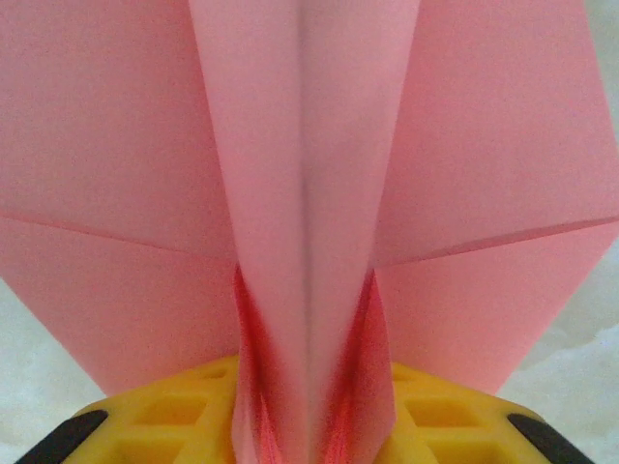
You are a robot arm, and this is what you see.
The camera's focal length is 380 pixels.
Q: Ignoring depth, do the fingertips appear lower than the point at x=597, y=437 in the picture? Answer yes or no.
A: No
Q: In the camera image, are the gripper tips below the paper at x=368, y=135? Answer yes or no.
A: Yes
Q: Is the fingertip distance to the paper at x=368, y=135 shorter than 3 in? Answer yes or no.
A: Yes
